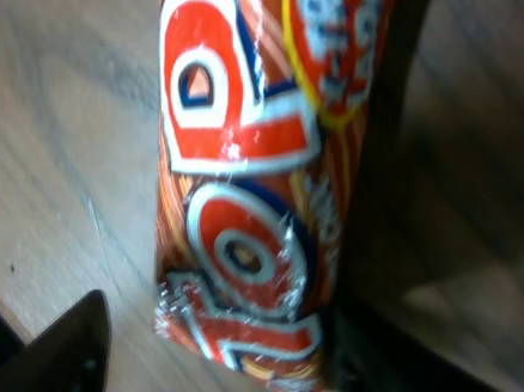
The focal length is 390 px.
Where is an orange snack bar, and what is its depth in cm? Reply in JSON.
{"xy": [270, 41], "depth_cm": 5.3}
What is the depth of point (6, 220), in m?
0.163
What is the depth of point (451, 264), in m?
0.077
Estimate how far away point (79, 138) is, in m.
0.118
